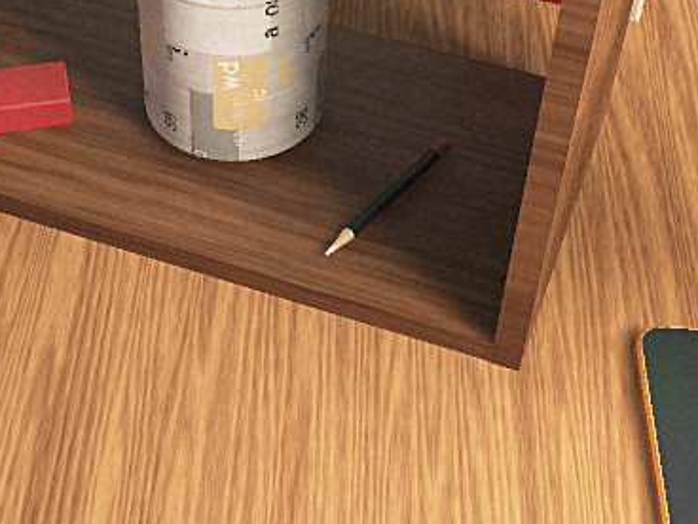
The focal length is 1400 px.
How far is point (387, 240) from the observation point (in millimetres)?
600

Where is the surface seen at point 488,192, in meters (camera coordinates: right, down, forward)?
(0.061, -0.031, 0.622)

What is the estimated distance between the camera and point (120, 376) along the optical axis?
0.560 meters

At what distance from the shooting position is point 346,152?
63.4 centimetres

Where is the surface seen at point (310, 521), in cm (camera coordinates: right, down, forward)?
(-1.4, 9.5, 52.1)

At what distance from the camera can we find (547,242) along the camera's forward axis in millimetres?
515

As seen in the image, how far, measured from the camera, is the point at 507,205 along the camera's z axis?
61.7cm

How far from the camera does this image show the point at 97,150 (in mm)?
628

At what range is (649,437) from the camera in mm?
547

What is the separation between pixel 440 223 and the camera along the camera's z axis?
0.608 m

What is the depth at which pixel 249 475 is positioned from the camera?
1.746ft
